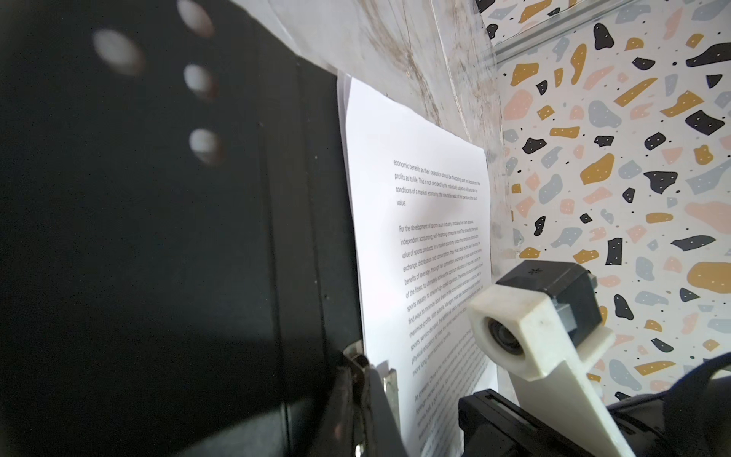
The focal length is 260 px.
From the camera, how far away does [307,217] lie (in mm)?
90

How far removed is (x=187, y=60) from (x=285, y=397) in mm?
90

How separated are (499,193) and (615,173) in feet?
0.90

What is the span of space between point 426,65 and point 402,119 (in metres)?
0.09

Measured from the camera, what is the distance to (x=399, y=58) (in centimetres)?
16.5

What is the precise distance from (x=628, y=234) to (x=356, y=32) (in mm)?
663

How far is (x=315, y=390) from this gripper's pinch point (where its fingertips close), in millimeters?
16

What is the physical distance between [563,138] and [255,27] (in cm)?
67.3

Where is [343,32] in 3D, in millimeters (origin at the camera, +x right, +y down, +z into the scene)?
(-8, -91, 119)

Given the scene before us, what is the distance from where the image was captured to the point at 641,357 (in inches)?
20.33

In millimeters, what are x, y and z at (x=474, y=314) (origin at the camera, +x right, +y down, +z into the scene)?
(52, 31, 116)

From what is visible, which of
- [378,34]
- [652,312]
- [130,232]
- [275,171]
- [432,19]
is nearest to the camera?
[130,232]

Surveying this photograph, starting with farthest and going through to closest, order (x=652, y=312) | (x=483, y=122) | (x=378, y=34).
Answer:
(x=652, y=312) > (x=483, y=122) > (x=378, y=34)

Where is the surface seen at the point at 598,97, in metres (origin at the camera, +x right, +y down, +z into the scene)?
(0.473, -0.267, 0.506)

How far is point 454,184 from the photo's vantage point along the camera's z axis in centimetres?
21.3

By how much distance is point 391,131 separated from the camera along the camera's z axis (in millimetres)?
138

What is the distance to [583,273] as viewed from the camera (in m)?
0.10

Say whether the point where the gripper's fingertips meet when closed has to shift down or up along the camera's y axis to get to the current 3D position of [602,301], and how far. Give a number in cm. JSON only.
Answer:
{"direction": "down", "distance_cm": 6.9}

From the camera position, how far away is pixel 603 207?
522 mm

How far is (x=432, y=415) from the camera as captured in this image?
6.01 inches

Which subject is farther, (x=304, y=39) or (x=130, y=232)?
(x=304, y=39)

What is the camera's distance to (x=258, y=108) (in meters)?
0.08

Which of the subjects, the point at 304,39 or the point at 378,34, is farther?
the point at 378,34

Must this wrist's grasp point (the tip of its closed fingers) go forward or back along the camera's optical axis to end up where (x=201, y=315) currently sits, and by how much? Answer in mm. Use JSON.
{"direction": "back", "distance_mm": 32}

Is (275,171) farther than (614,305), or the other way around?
(614,305)

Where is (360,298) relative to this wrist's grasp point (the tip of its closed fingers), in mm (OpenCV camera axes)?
(1, -28, 14)

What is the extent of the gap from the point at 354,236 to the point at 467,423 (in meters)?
0.13
